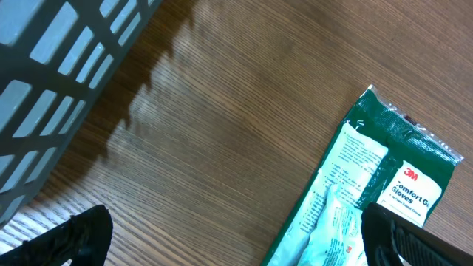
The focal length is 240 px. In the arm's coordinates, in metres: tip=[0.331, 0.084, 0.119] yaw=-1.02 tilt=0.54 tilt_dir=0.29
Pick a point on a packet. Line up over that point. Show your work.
Packet: pixel (388, 162)
Spot straight below the gripper: (213, 178)
Gap right in the picture ≈ 0.175 m
Gap up in the picture ≈ 0.016 m
Picture right, in the arm's axes = (cos(yaw), sin(yaw)) = (cos(-1.02), sin(-1.02)) = (0.523, -0.852)
Picture up, in the arm's axes = (-sin(yaw), cos(yaw)) = (0.852, 0.523)
Move = gap right × picture right + gap up × picture up = 0.175 × (0.523, -0.852) + 0.016 × (0.852, 0.523) = (0.105, -0.141) m
New position = tip + move = (0.331, 0.084) + (0.105, -0.141) = (0.436, -0.057) m
Distance to move = √(0.105² + (-0.141)²) = 0.176 m
Lined up already (within 0.02 m)? 0.176 ≥ 0.02, so no
